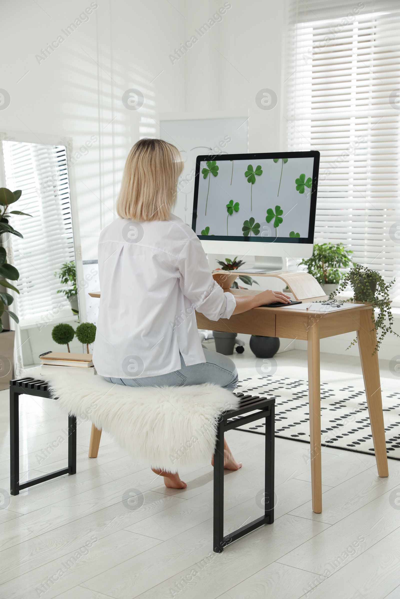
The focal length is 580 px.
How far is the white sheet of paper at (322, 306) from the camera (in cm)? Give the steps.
Endpoints: (282, 307), (362, 305)
True size: about 29.7 cm
Size in pixels = sqrt((362 - 282)^2 + (307 - 305)^2) = 80 px
Depth = focal length * true size / size in pixels = 580 * 29.7 / 80 = 215.3 cm
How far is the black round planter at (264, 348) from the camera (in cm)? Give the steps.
Endpoints: (249, 345), (279, 345)
True size: about 24.5 cm
Size in pixels = 279 - 249 = 30 px
Depth = focal length * true size / size in pixels = 580 * 24.5 / 30 = 473.7 cm
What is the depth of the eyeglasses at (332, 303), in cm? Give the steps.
Endpoints: (322, 302), (343, 305)
True size: about 8.0 cm
Size in pixels = sqrt((343 - 322)^2 + (305 - 302)^2) = 21 px
Depth = focal length * true size / size in pixels = 580 * 8.0 / 21 = 221.0 cm
